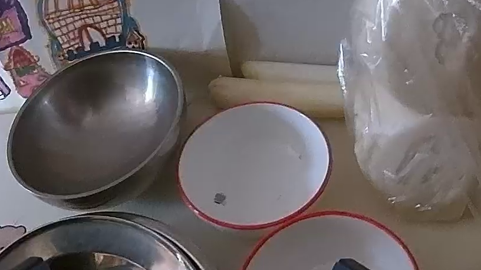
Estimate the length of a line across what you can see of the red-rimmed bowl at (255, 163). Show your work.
Real span ≈ 8.8 cm
Edge pixels: (178, 166), (330, 166)
Apparent span = 330 - 178 = 152 px
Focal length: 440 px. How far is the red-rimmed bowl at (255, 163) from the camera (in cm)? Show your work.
Depth = focal length * real span / apparent span = 440 * 8.8 / 152 = 25.5 cm
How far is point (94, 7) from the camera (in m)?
0.292
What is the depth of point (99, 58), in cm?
31.1
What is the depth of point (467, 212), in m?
0.224
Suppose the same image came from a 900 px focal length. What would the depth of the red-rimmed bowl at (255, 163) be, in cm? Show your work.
Depth = focal length * real span / apparent span = 900 * 8.8 / 152 = 52.1 cm
